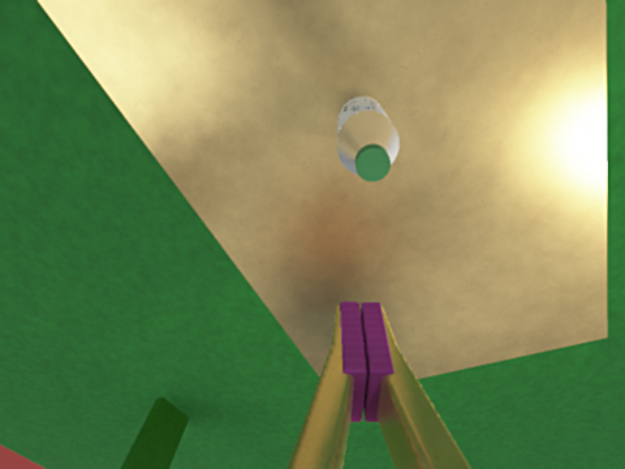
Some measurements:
Which way is the bottle from the gripper, left or right? Answer in a sentence.
Horizontally, the bottle is offset from the gripper to the right.

Is pixel (335, 43) beyond where the jaws end up after a 20 centimeters advance along their pointing direction?
Yes

Compute the x-y correction (gripper frame, no approach) needed to point the gripper at pixel (335, 43). Answer in a sentence.
The alignment correction needed for pixel (335, 43) in the gripper's own frame is 0.4 centimeters left and 9.1 centimeters up.

Teleop check — nudging the hand 30 centimeters forward, would it still be short of the bottle?
No

In camera terms, does the TCP go up or down to point at the bottle? Answer in a sentence.
Pointing the TCP at the bottle means moving it in the image up.

Sideways, where's pixel (258, 69) compared to the fingertips? Answer in a sentence.
In the left-right direction, pixel (258, 69) is displaced from the claw by 10.3 centimeters left.

